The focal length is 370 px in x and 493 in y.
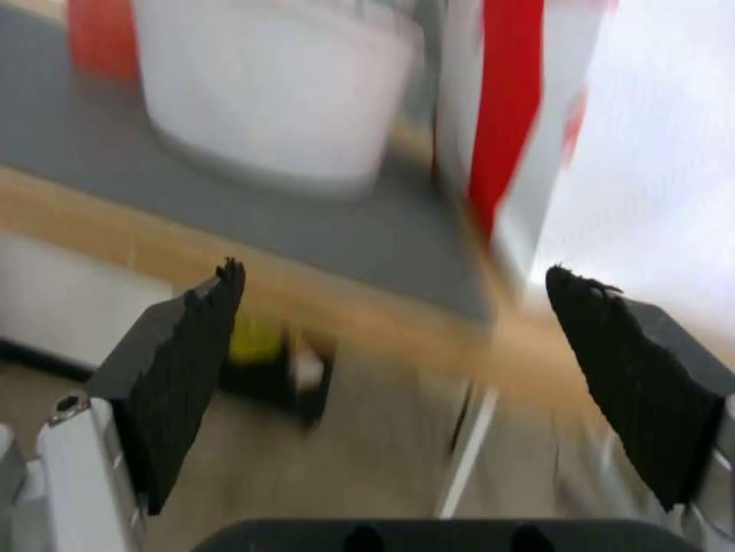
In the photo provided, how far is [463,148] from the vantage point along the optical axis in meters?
0.30

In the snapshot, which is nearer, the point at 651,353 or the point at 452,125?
the point at 651,353

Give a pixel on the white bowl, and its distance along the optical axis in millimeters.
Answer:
[284, 92], 231 millimeters

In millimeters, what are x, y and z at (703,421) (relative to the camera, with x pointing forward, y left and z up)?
(74, -67, -22)

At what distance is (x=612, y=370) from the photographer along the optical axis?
0.10m

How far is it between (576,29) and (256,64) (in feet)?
0.58

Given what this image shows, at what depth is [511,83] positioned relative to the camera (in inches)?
9.30

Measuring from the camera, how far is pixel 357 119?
260 mm

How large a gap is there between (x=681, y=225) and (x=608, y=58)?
0.09 metres

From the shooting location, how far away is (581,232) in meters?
0.20

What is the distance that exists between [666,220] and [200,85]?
0.913 feet

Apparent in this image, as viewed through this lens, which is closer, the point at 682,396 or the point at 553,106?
the point at 682,396

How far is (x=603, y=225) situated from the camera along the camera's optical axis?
203 mm

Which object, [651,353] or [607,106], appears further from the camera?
[607,106]

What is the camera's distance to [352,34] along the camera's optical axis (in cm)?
22.6

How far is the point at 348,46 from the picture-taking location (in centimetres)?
22.8

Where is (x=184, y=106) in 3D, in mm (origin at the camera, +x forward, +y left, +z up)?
(238, 118, 81)

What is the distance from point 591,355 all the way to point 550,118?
13.3 cm
